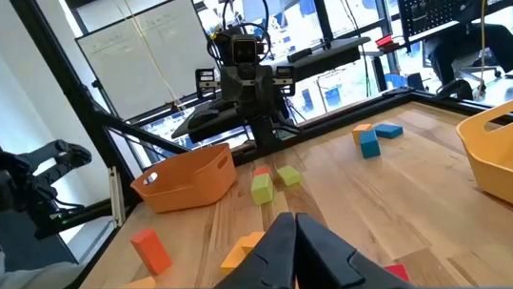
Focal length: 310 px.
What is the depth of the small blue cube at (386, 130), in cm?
58.8
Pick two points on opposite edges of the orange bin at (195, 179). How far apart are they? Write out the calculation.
Actual size ≈ 21.6 cm
Opposite edges: (140, 194), (234, 167)
Apparent size = sqrt((234 - 140)^2 + (194 - 167)^2) = 98 px
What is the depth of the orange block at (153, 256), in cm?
44.5
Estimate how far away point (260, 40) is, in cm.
56.8
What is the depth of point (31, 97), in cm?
286.2
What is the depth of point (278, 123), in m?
0.798
